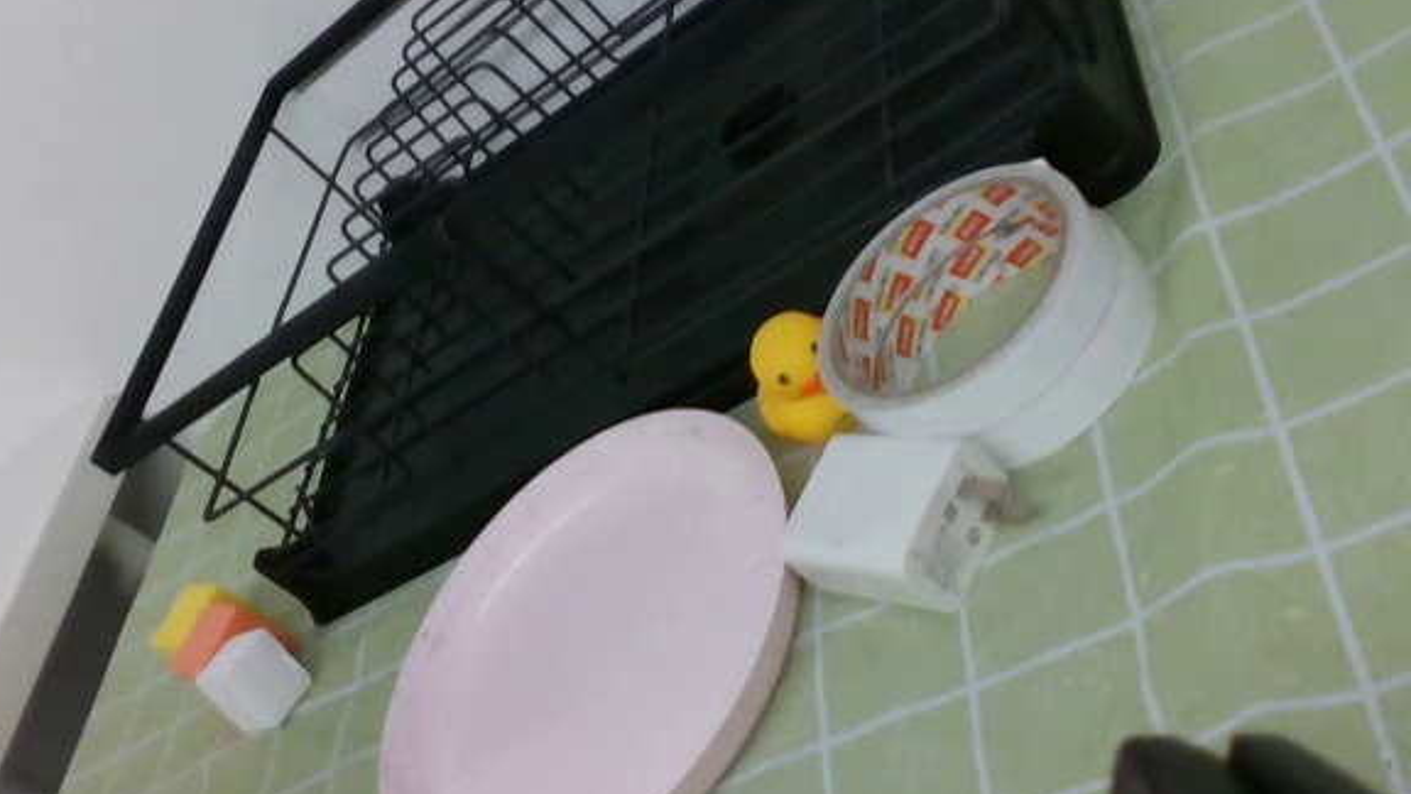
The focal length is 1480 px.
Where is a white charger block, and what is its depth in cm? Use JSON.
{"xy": [890, 525], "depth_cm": 40.3}
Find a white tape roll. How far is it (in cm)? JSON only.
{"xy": [961, 287], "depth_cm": 48.2}
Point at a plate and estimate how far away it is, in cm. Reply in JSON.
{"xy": [596, 655], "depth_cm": 49.5}
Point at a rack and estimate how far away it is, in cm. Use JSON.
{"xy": [630, 153], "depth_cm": 66.6}
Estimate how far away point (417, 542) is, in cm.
61.1
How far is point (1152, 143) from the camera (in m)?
0.457
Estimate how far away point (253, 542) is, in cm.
75.8
